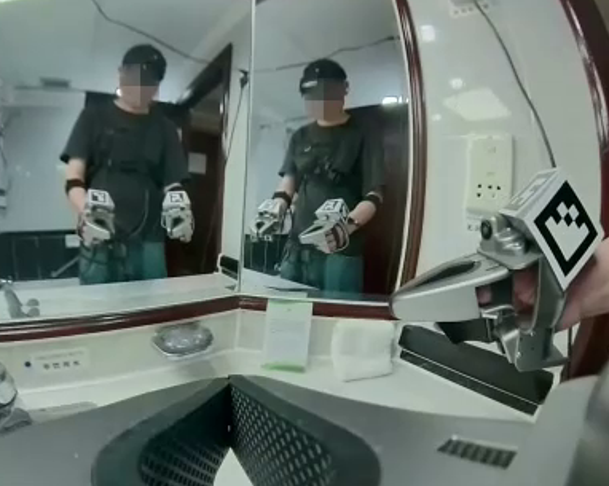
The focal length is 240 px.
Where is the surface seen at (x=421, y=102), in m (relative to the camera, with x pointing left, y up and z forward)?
(-0.277, 0.307, 0.512)

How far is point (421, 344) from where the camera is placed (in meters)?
0.519

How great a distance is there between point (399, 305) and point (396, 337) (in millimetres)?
394

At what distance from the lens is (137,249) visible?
0.801 m

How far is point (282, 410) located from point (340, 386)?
0.436 meters

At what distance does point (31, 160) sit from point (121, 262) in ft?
6.140

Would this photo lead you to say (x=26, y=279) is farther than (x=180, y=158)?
Yes

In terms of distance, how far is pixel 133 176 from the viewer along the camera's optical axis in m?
0.748

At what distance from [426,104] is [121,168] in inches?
38.36

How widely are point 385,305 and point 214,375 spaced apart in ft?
1.281

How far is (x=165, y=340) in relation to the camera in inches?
13.46

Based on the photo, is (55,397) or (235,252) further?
(235,252)

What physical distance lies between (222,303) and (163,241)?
2.031 ft

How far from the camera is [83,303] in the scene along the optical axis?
0.527 metres

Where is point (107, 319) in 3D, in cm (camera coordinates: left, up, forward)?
(31.5, -12.9, 29.2)

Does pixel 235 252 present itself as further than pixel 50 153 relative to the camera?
No

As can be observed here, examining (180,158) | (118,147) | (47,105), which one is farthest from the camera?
(47,105)

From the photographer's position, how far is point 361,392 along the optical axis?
42.6cm

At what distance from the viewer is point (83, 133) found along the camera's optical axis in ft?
1.931

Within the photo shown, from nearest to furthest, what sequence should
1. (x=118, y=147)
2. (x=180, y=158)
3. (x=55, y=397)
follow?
(x=55, y=397) < (x=118, y=147) < (x=180, y=158)

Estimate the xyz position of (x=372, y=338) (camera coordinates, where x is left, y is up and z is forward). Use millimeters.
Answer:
(-149, -196, 500)

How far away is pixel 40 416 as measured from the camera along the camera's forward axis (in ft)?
0.506

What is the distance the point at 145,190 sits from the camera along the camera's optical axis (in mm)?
792
